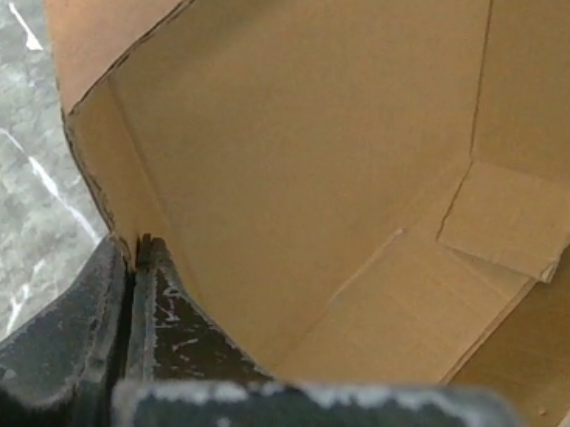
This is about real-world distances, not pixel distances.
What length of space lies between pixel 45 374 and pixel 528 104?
0.280 m

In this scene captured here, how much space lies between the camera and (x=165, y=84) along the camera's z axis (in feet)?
0.542

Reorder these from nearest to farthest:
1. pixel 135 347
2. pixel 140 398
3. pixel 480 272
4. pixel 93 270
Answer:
pixel 140 398, pixel 135 347, pixel 93 270, pixel 480 272

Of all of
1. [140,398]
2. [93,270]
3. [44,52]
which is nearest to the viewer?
[140,398]

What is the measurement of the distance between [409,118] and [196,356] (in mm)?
219

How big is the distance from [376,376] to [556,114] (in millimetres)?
141

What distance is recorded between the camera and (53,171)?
1.212ft

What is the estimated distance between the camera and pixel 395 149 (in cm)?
29.1

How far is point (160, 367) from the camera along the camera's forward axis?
77 mm

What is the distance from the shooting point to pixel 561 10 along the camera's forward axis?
0.268 metres

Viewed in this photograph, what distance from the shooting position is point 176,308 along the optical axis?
0.098 metres

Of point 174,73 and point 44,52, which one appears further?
point 44,52

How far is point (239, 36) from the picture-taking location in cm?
17.9

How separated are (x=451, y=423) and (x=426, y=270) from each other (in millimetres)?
318

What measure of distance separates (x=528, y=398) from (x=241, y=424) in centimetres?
31.1

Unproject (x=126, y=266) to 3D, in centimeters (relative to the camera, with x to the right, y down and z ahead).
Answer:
(-2.8, 0.9, 11.6)

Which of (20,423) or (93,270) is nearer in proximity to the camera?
(20,423)

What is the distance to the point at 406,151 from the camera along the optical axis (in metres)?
0.301

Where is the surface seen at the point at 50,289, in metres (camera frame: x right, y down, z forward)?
(-0.123, 0.040, 0.340)

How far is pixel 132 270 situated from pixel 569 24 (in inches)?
8.68

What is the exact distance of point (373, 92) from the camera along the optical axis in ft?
0.821

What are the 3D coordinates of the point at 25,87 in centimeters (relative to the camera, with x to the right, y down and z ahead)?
(-16.0, -7.8, 39.2)
